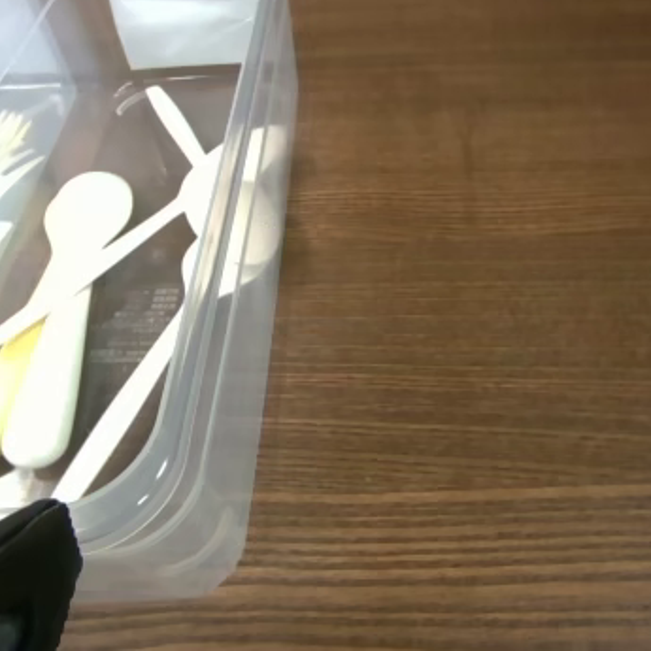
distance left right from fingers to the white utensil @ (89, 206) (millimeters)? Looks like 138 millimeters to the left.
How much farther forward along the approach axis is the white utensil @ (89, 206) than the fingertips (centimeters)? 21.7 centimeters more.
